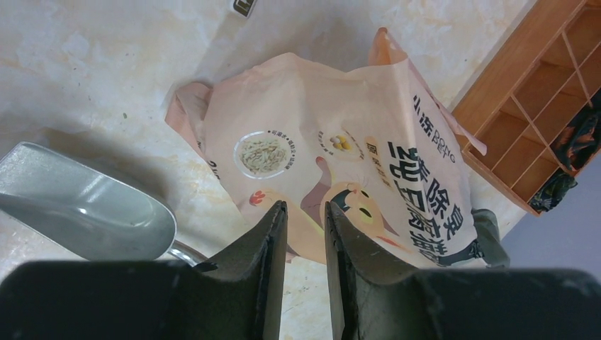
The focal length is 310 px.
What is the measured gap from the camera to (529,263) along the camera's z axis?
70.1cm

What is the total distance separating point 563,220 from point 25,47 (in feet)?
3.06

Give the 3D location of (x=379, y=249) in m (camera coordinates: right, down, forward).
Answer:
(0.022, 0.023, 0.089)

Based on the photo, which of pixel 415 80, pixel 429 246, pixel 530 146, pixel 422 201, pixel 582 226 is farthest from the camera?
pixel 582 226

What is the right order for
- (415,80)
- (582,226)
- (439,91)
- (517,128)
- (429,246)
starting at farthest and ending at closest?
(582,226), (517,128), (439,91), (429,246), (415,80)

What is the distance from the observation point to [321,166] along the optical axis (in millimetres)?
263

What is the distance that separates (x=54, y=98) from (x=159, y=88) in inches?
2.88

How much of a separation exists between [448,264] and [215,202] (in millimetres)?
233

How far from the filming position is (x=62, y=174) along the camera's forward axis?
249 millimetres

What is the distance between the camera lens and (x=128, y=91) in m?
0.24

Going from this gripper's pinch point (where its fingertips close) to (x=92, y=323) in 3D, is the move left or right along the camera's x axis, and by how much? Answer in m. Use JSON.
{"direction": "left", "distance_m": 0.021}

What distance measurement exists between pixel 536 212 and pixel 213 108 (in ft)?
2.01

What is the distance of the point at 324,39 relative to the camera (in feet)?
0.95

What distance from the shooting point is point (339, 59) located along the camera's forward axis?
0.31 meters

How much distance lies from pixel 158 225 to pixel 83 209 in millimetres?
65

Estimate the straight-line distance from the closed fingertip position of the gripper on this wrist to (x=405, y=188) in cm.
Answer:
8.2

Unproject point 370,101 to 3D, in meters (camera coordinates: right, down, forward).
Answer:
(0.037, -0.039, 0.176)

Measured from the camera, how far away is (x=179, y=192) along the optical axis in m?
0.31

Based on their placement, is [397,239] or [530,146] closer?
[397,239]

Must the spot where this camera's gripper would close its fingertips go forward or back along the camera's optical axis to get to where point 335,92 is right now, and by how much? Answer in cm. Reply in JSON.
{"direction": "forward", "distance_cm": 4.4}

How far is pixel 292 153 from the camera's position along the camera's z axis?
0.26 m

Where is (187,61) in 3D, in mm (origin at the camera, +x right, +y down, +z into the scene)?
(-98, -90, 252)

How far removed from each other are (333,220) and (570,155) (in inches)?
20.88

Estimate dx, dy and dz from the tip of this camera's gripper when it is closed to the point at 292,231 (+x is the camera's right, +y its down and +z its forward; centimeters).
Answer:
(-1.3, 4.2, 15.7)

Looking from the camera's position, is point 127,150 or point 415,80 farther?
point 127,150

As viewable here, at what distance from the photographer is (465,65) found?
380 millimetres
